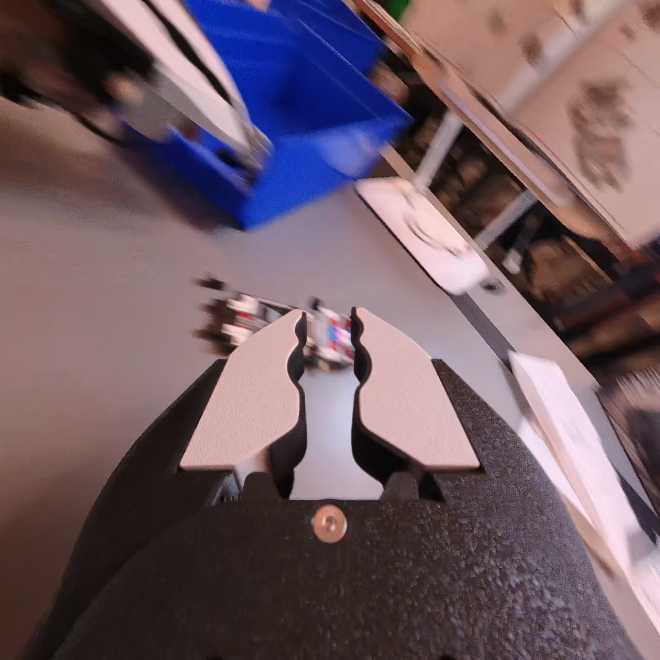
Prompt: distance from camera to the blue bin seen at (303,117)?
A) 207 mm B) 446 mm
Response: B)

Prompt: What's the range from the camera to the spot at (552,300)?
A) 5136 mm B) 2354 mm
Response: B)

Prompt: What distance is the spot at (237,76) from the camera at?
A) 365 mm B) 701 mm C) 190 mm D) 1347 mm
Response: A)

